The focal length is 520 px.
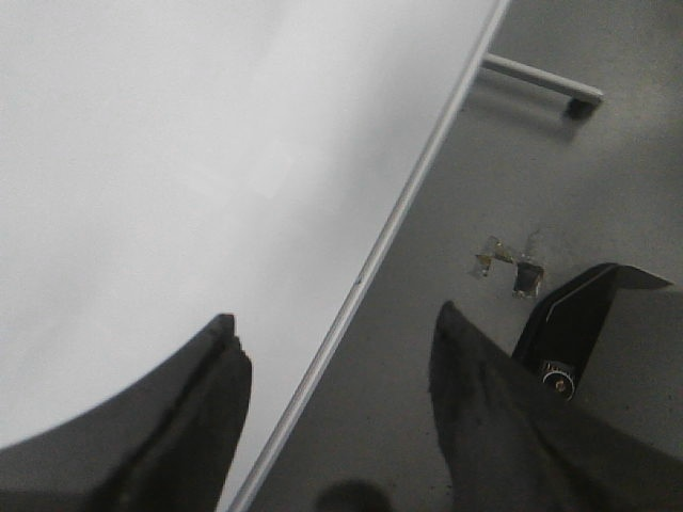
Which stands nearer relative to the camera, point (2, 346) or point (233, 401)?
point (233, 401)

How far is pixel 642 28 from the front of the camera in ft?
3.92

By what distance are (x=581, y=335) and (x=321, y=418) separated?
0.52 meters

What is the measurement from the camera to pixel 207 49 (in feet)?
1.04

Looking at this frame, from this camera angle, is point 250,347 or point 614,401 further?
point 614,401

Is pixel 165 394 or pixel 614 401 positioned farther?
pixel 614 401

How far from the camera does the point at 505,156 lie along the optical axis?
1160 mm

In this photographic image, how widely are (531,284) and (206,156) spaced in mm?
895

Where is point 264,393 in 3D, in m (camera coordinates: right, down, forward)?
(-0.060, 0.124, 0.405)

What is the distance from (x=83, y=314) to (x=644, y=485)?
303 mm

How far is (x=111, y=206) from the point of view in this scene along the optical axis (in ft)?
0.98

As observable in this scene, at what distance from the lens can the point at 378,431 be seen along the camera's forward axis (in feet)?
3.42

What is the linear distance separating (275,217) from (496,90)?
0.98 m

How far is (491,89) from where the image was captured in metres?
1.21

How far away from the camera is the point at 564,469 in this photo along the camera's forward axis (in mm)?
68

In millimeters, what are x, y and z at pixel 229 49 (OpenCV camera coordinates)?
(-70, -113, 327)

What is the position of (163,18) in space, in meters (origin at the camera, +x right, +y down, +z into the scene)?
(-0.101, -0.121, 0.299)

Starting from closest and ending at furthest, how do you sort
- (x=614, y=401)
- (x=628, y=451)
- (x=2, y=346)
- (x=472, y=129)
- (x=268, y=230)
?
(x=628, y=451) < (x=2, y=346) < (x=268, y=230) < (x=614, y=401) < (x=472, y=129)

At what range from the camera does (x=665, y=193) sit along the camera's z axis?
1.09 metres

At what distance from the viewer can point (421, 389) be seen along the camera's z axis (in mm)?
1052

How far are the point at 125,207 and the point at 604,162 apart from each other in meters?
1.08

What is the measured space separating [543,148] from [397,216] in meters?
0.82

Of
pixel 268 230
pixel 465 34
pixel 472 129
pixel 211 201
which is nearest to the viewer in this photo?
pixel 211 201
